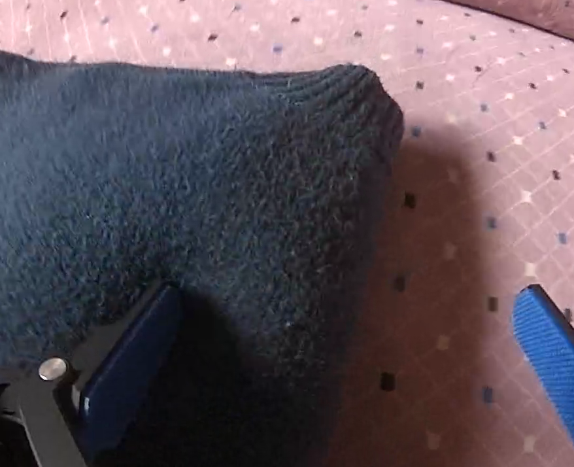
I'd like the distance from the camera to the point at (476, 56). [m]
It's about 0.288 metres away.
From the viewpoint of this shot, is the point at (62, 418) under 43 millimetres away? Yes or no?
no
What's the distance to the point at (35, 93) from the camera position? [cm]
The camera is 14.6 centimetres from the point at (35, 93).
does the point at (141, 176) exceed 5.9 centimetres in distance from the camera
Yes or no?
yes
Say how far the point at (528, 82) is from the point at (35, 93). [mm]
It comes to 350 millimetres.
